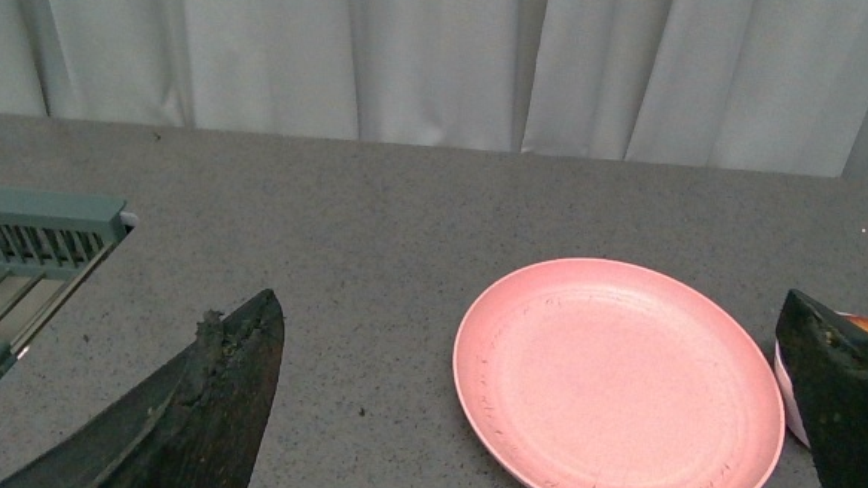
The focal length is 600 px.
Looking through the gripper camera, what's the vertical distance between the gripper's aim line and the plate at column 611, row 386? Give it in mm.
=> 262 millimetres down.
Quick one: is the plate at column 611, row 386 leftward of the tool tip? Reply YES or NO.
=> NO.
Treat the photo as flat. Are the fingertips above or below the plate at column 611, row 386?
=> Above.
